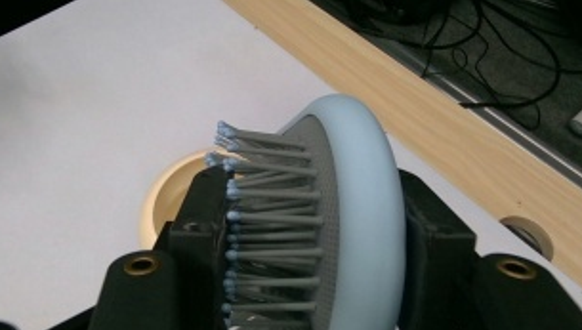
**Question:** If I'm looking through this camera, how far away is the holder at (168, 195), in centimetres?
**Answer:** 26.6

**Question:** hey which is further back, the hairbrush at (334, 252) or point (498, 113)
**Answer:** point (498, 113)

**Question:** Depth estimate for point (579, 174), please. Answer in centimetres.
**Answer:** 119.2

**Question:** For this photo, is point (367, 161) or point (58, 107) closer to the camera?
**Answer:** point (367, 161)

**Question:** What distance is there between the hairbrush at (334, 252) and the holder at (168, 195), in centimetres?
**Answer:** 20.6

